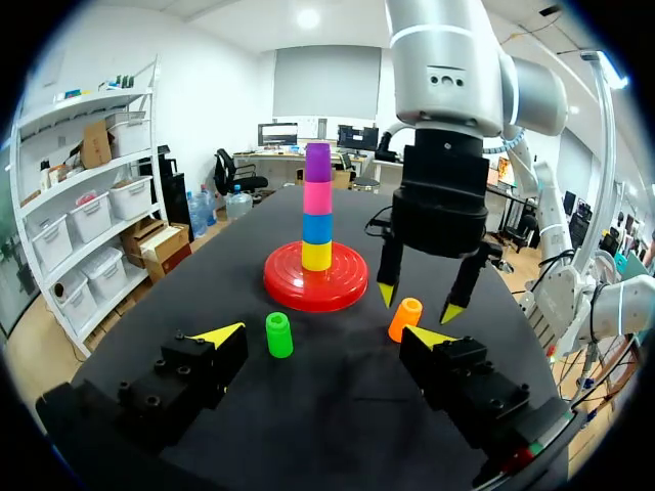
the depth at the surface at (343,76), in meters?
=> 2.395 meters
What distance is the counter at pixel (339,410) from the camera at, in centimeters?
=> 16.7 centimeters
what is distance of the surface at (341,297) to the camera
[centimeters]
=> 29.2 centimeters
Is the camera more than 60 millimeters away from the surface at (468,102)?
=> yes
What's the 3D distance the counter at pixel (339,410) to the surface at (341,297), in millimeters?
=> 155 millimeters
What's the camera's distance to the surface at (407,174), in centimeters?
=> 14.1 centimeters
